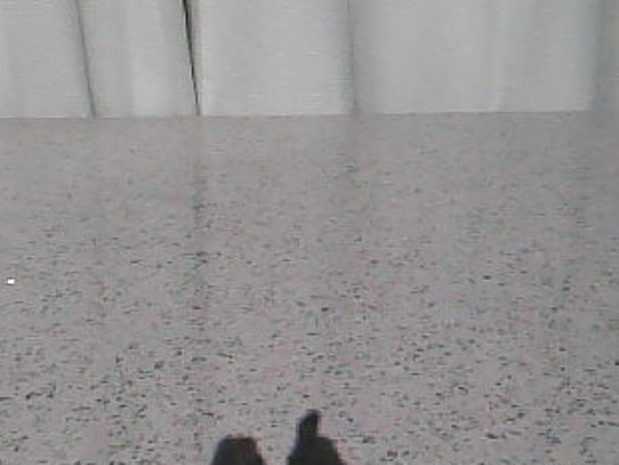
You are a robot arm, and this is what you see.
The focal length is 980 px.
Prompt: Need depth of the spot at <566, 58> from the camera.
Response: Depth: 65.1 centimeters.

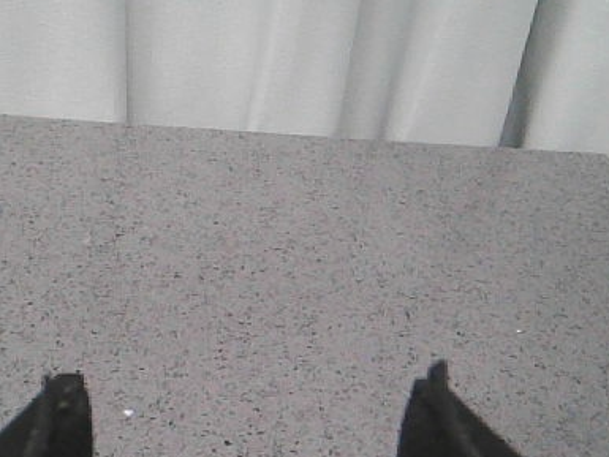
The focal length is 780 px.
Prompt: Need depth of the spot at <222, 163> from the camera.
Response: Depth: 53.9 centimeters.

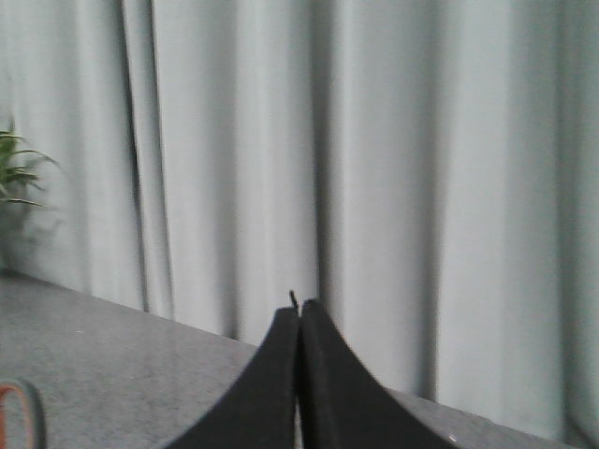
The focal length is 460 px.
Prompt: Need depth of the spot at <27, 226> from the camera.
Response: Depth: 92.4 centimeters.

